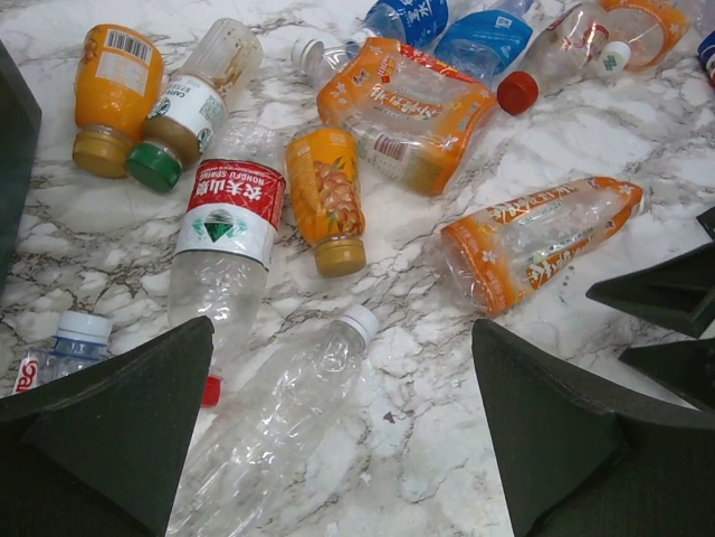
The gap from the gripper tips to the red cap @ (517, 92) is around 40.2 cm.
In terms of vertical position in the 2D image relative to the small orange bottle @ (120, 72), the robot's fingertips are further down.
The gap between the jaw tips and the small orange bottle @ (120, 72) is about 32.8 cm.
